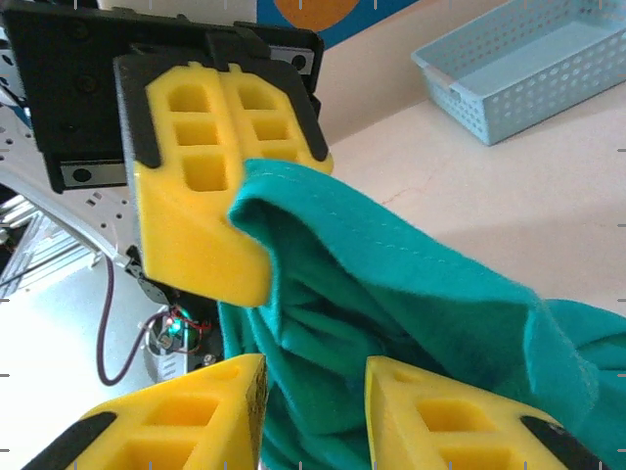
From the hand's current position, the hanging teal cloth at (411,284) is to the right.
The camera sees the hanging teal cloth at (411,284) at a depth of 74 millimeters.
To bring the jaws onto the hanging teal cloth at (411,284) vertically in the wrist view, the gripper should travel 31 millimeters up.
